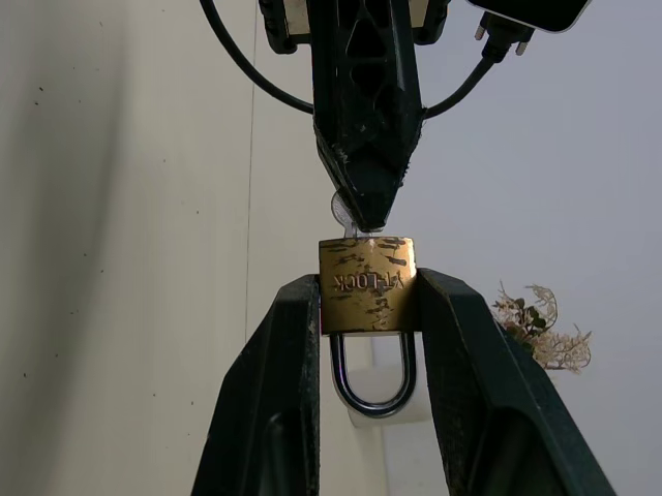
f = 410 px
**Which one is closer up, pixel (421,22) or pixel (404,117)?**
pixel (404,117)

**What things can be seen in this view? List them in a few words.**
padlock, key, potted plant, black grippers, cables

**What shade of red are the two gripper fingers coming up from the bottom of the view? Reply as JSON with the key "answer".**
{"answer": "They are not red; the two fingers are black."}

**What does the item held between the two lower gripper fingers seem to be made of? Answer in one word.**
Metal

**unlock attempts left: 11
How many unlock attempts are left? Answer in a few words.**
11 attempts

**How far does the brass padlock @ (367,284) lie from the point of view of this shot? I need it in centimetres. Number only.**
9.5

